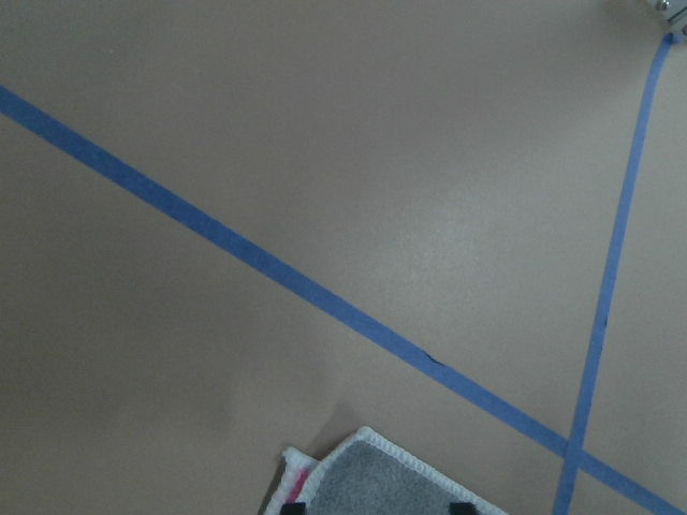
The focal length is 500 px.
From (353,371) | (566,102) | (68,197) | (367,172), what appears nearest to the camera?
(68,197)

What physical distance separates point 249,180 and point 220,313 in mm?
66

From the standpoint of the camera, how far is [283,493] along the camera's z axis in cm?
20.7

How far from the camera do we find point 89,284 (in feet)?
0.658

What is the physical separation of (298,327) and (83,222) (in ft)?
0.333

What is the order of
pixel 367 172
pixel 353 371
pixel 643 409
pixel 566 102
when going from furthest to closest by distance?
1. pixel 566 102
2. pixel 643 409
3. pixel 367 172
4. pixel 353 371

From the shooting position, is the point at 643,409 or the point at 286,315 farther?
the point at 643,409

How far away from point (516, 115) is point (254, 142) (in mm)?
177

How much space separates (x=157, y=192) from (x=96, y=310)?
5.7cm

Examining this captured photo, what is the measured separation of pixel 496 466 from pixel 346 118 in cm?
19.6

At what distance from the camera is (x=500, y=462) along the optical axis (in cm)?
25.0

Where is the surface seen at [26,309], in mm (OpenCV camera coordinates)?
(-121, 19, 190)

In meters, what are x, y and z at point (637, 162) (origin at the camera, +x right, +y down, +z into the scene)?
(0.211, -0.070, 0.357)

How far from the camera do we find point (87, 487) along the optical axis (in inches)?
7.21

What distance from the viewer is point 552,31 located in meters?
0.358

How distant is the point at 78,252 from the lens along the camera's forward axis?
202 millimetres

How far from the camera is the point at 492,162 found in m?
0.302

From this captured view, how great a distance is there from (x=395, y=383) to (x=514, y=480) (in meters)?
0.081

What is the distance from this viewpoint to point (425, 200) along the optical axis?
0.275 m

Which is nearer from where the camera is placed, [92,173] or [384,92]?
[92,173]

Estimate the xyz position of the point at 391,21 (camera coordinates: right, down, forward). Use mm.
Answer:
(29, -144, 300)

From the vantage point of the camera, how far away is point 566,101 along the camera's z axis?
34.4 cm

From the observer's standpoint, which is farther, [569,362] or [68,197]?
[569,362]
